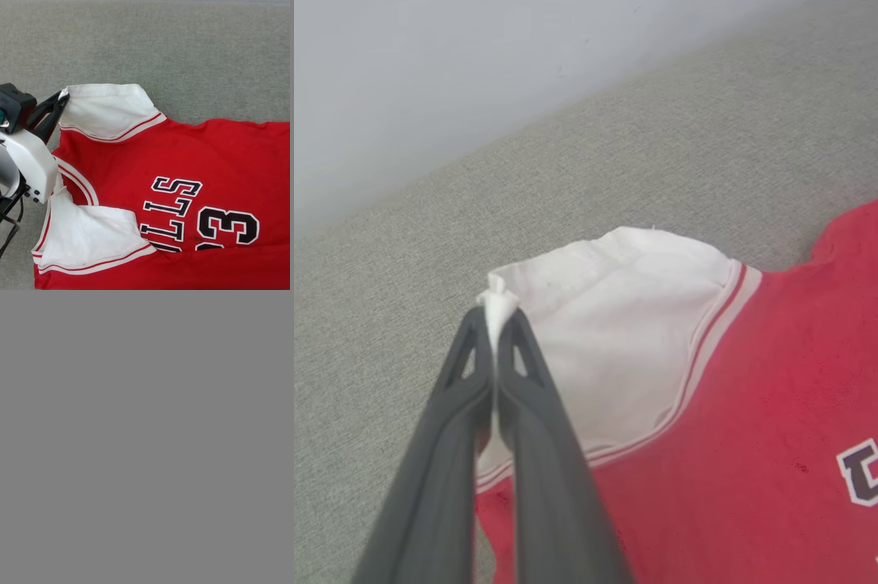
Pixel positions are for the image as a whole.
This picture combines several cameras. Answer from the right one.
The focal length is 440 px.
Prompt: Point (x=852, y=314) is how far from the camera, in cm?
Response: 24.2 cm

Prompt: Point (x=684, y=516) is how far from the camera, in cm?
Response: 19.6 cm

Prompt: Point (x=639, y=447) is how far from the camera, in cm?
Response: 21.1 cm

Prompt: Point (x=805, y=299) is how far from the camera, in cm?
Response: 24.7 cm

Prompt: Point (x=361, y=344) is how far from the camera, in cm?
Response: 25.1 cm

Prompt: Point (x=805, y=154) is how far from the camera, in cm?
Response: 31.7 cm

